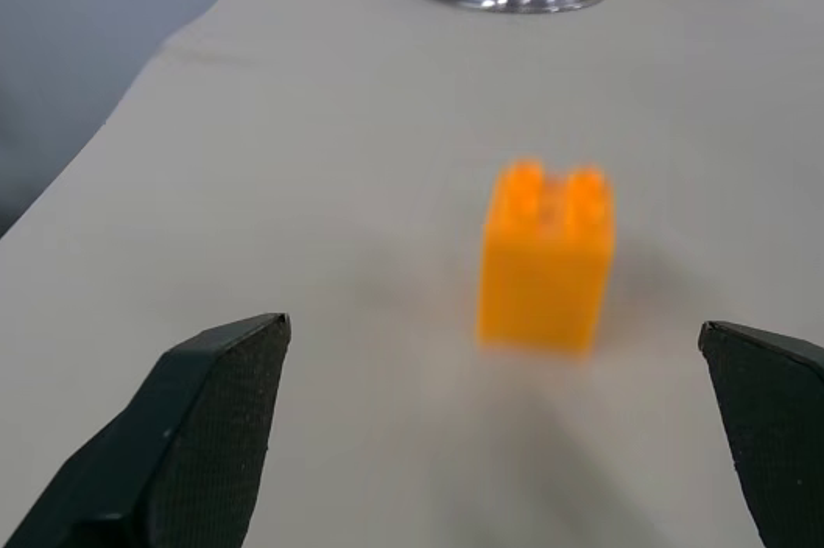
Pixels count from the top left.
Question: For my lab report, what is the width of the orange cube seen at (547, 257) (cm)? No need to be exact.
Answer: 3 centimeters

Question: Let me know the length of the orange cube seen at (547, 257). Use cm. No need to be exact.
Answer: 5 centimeters

